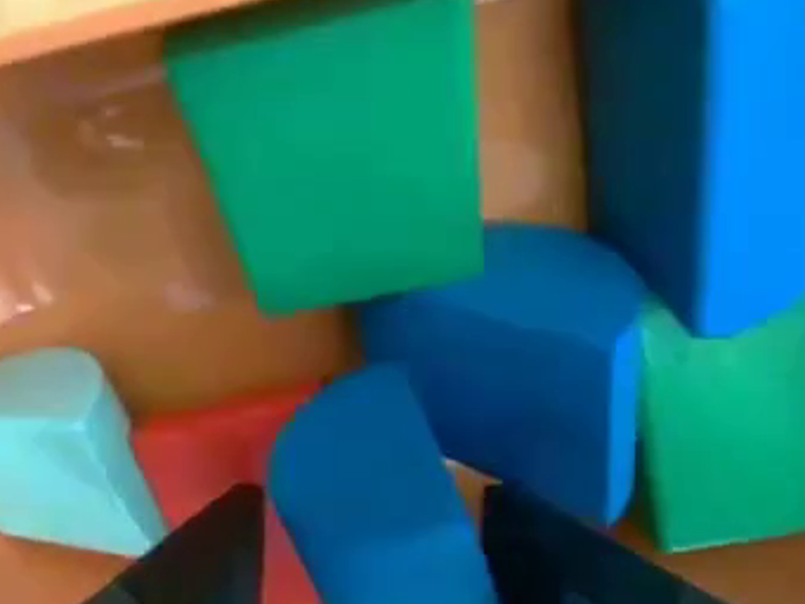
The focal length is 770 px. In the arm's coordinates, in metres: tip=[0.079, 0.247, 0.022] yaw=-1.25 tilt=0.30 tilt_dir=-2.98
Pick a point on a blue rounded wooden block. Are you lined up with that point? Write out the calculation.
Blue rounded wooden block: at (754, 71)
Going straight down, the gripper lands at: (372, 508)
Offset right in the picture ~ 0.034 m
Offset up in the picture ~ 0.059 m
Picture right, in the arm's axes = (cos(yaw), sin(yaw)) = (cos(-1.25), sin(-1.25)) = (0.315, -0.949)
Picture up, in the arm's axes = (-sin(yaw), cos(yaw)) = (0.949, 0.315)
Move = offset right * picture right + offset up * picture up = 0.034 * (0.315, -0.949) + 0.059 * (0.949, 0.315) = (0.067, -0.014) m
Target = tip + move = (0.079, 0.247) + (0.067, -0.014) = (0.146, 0.233) m
Distance to move = sqrt(0.067**2 + (-0.014)**2) = 0.068 m
Lined up (within 0.02 m)? 0.068 >= 0.02, so no
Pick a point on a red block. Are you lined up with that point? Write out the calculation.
Red block: at (204, 449)
Going straight down, the gripper lands at: (372, 508)
Offset right in the picture ~ -0.026 m
Offset up in the picture ~ -0.003 m
Picture right, in the arm's axes = (cos(yaw), sin(yaw)) = (cos(-1.25), sin(-1.25)) = (0.315, -0.949)
Picture up, in the arm's axes = (-sin(yaw), cos(yaw)) = (0.949, 0.315)
Move = offset right * picture right + offset up * picture up = -0.026 * (0.315, -0.949) + (-0.003) * (0.949, 0.315) = (-0.011, 0.024) m
Target = tip + move = (0.079, 0.247) + (-0.011, 0.024) = (0.068, 0.271) m
Distance to move = sqrt((-0.011)**2 + 0.024**2) = 0.026 m
Lined up (within 0.02 m)? 0.026 >= 0.02, so no
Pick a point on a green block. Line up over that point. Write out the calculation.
Green block: at (324, 76)
Going straight down, the gripper lands at: (372, 508)
Offset right in the picture ~ -0.009 m
Offset up in the picture ~ 0.059 m
Picture right, in the arm's axes = (cos(yaw), sin(yaw)) = (cos(-1.25), sin(-1.25)) = (0.315, -0.949)
Picture up, in the arm's axes = (-sin(yaw), cos(yaw)) = (0.949, 0.315)
Move = offset right * picture right + offset up * picture up = -0.009 * (0.315, -0.949) + 0.059 * (0.949, 0.315) = (0.053, 0.027) m
Target = tip + move = (0.079, 0.247) + (0.053, 0.027) = (0.132, 0.274) m
Distance to move = sqrt(0.053**2 + 0.027**2) = 0.059 m
Lined up before moving (within 0.02 m)? 0.059 >= 0.02, so no
